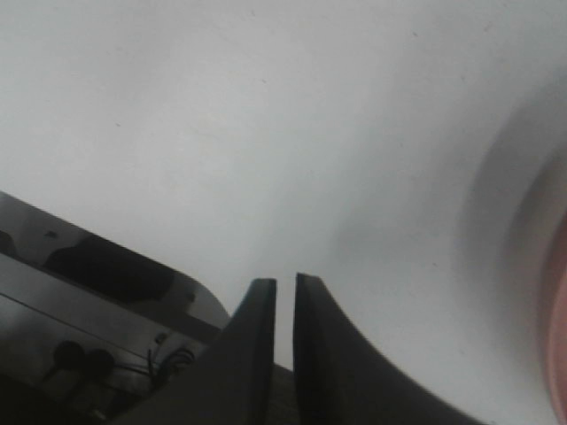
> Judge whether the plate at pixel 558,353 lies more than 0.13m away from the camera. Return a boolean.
true
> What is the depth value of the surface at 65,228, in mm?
Somewhere near 228mm.
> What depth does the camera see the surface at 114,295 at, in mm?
The surface at 114,295 sits about 230mm away.
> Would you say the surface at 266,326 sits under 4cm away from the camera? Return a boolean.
false
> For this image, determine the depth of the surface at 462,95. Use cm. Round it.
20cm.
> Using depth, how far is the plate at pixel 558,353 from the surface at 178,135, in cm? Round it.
Straight line: 21cm.
